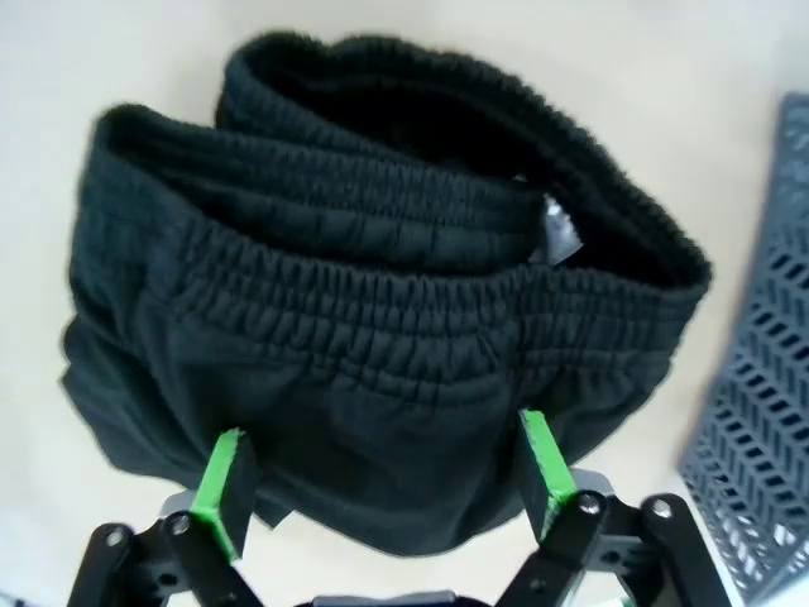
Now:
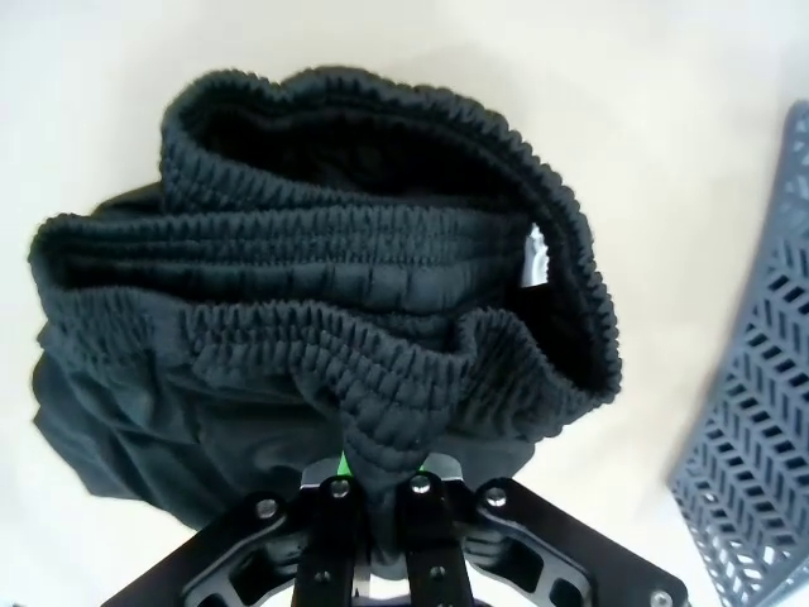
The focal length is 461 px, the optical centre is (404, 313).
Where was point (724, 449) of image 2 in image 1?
[734, 428]
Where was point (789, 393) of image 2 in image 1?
[794, 367]
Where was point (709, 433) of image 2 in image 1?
[718, 413]
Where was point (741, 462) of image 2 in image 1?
[750, 440]
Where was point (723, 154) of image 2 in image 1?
[721, 141]
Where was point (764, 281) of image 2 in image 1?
[766, 262]
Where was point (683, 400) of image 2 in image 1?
[691, 381]
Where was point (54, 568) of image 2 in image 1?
[65, 553]
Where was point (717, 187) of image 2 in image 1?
[717, 171]
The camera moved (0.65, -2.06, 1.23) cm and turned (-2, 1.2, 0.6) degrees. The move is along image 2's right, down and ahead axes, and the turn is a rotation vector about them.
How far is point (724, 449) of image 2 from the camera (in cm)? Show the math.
Match in image 1: (734, 428)
Lens distortion: too large to triangulate
Depth ≈ 22.2 cm
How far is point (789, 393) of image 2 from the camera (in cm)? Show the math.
Match in image 1: (794, 367)
Lens distortion: too large to triangulate
Depth ≈ 17.2 cm
